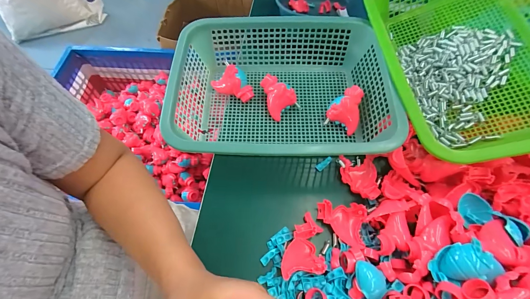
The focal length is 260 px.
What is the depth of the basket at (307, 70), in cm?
44.2
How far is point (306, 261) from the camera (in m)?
0.332
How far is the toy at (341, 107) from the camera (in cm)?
45.0
